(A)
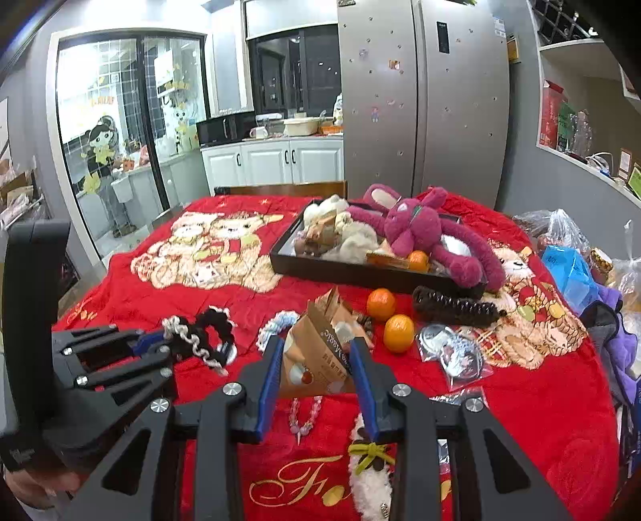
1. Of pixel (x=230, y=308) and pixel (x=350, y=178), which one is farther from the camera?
pixel (x=350, y=178)
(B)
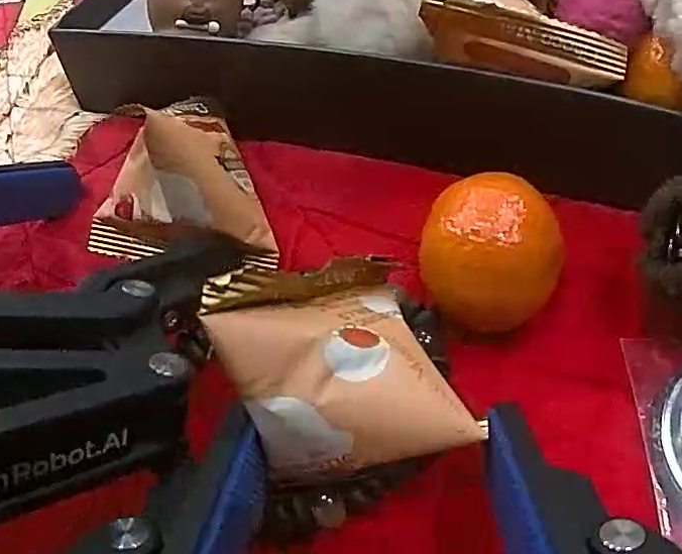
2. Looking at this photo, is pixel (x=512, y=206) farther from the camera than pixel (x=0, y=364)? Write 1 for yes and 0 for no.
1
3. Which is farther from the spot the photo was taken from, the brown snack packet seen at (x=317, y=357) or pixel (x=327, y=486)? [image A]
pixel (x=327, y=486)
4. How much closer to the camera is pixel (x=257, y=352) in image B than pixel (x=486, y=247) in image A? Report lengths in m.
0.190 m
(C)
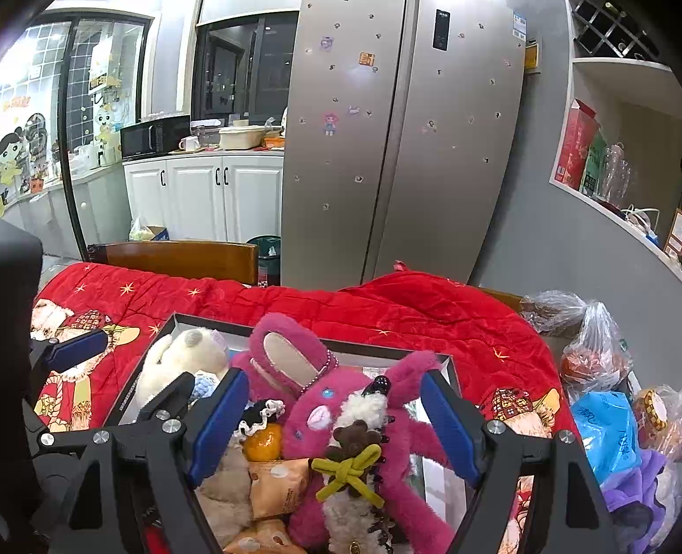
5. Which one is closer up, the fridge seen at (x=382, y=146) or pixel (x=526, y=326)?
pixel (x=526, y=326)
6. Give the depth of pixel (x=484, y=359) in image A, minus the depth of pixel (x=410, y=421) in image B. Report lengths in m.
0.114 m
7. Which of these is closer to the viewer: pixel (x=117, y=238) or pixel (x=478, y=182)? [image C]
pixel (x=478, y=182)
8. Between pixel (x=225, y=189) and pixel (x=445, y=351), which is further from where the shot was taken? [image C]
pixel (x=225, y=189)
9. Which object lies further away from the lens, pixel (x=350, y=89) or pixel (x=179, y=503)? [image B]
pixel (x=350, y=89)
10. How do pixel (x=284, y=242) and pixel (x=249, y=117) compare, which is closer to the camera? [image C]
pixel (x=284, y=242)
